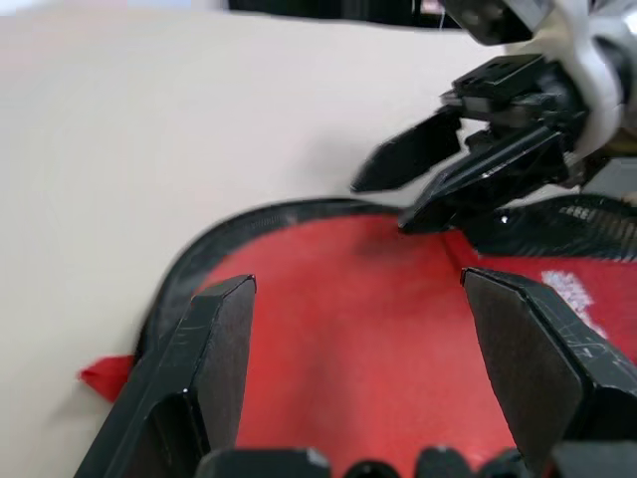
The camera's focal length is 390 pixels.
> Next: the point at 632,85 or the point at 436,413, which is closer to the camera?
the point at 436,413
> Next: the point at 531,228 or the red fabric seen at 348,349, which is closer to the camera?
the red fabric seen at 348,349
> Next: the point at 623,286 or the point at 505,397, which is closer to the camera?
the point at 505,397
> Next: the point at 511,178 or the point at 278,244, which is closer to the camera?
the point at 511,178
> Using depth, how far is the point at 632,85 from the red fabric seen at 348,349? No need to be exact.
approximately 168 mm
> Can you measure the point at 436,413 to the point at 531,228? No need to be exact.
approximately 119 mm
